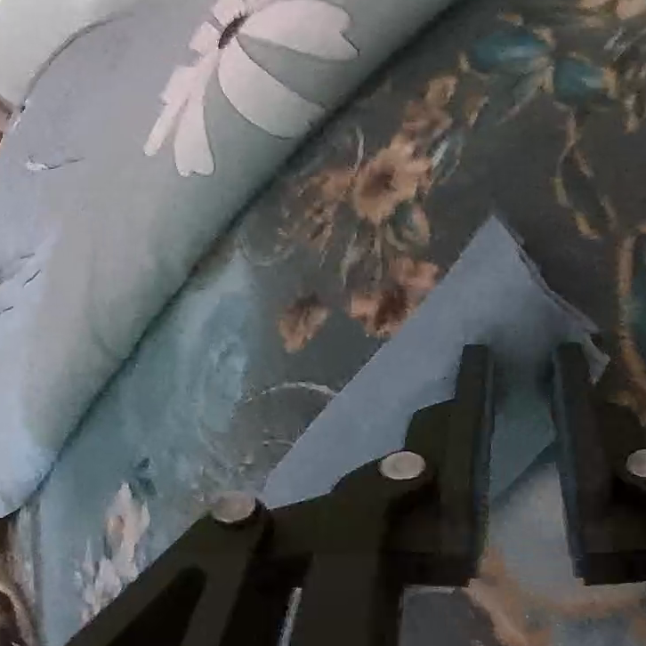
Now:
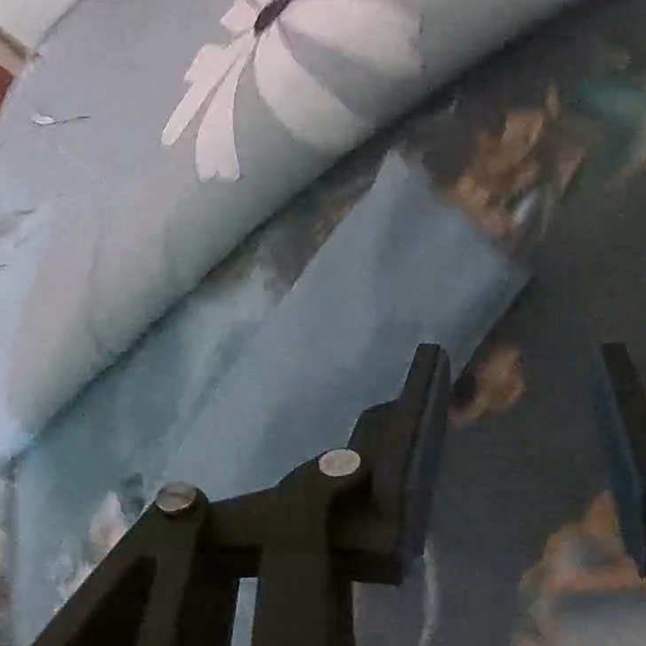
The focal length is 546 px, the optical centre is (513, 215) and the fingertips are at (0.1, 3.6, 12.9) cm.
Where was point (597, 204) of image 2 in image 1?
[497, 133]
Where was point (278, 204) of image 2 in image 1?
[250, 193]
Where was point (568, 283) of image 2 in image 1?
[474, 200]
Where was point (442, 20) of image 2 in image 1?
[372, 12]
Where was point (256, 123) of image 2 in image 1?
[224, 122]
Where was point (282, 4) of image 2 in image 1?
[241, 21]
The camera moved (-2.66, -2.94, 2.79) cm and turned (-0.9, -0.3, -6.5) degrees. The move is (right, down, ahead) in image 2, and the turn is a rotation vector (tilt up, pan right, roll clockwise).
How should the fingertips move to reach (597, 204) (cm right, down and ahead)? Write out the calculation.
In image 1: (497, 133)
Lens distortion: small
Corrected for the turn = (497, 133) rotated by (0.9, 0.3, 6.5) degrees = (510, 123)
Shift in x = 510 - 597 = -87 px
Pixels from centre = 510 - 513 = -3 px
Depth = (focal length · move right - pixels from centre · move ahead) / shift = (546 · (-2.66) - (-3) · 2.79) / (-87) = (-1452.36 - (-8.37)) / (-87) = -1443.99 / (-87) = 16.6 cm
Right of the camera = (x - centre x) · depth / focal length = (597 - 513) · 16.6 / 546 = 2.6 cm
Down from the camera = (y - centre y) · depth / focal length = (204 - 215) · 16.6 / 546 = -0.3 cm
From the fingertips = (right, down, depth) - fingertips = (2.6, -0.3, 16.6) - (0.1, 3.6, 12.9) = (2.5, -3.9, 3.7) cm
Between the fingers? no
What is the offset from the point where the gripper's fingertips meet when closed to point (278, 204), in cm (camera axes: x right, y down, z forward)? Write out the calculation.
In image 1: (250, 193)
Lens distortion: too large to triangulate
Depth by eye ≈ 25.5 cm
Right of the camera ≈ -11.8 cm
Down from the camera ≈ -0.6 cm
From the fingertips = (right, down, depth) - fingertips = (-11.8, -0.6, 25.5) - (0.1, 3.6, 12.9) = (-11.9, -4.2, 12.6) cm
Between the fingers? no
